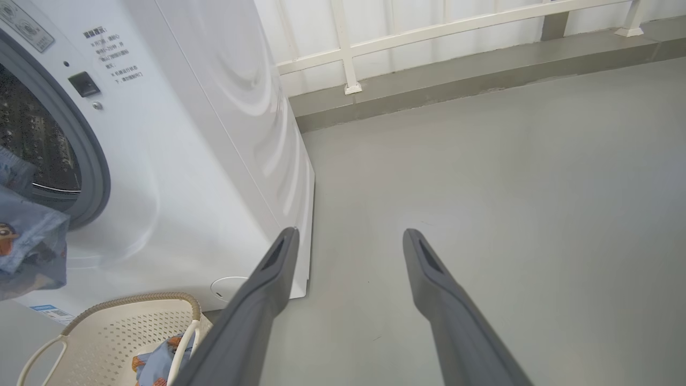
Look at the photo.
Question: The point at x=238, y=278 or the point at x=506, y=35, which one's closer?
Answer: the point at x=238, y=278

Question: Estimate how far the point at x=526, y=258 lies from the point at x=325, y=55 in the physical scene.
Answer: 36.5 inches

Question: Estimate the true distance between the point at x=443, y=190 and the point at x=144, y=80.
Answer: 23.7 inches

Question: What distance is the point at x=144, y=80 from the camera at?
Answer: 9.4 inches

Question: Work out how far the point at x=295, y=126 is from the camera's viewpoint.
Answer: 27.2 inches

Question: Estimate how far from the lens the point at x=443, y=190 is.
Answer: 25.5 inches

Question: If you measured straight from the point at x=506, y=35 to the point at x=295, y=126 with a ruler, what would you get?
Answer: 39.4 inches

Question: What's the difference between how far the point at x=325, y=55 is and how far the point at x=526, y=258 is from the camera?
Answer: 21.0 inches

